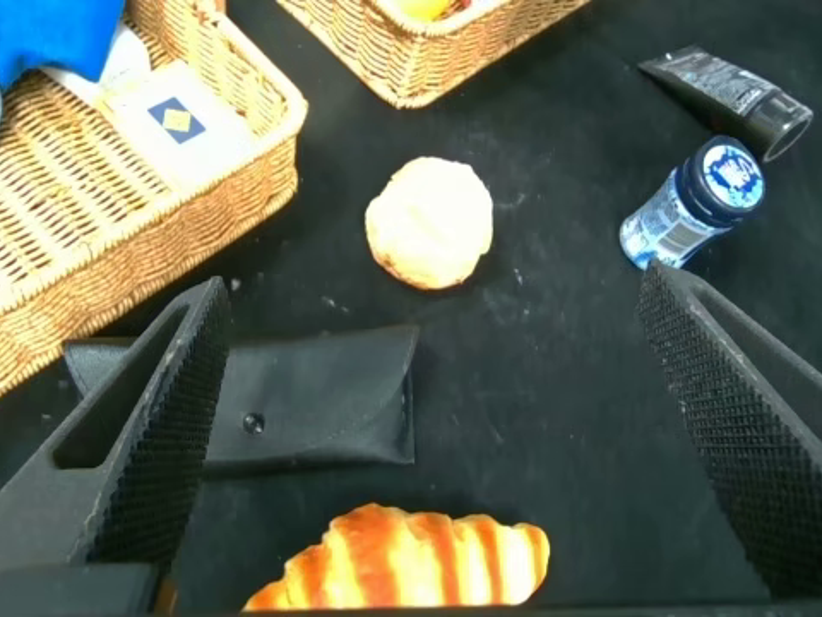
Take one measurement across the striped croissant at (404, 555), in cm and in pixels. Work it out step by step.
Real size ≈ 12.2 cm
Endpoints: (295, 558), (549, 552)
Size in the image = √((549 - 295)² + (558 - 552)²) = 254 px
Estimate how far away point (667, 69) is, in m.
0.470
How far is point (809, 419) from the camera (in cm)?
8.3
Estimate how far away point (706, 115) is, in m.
0.456
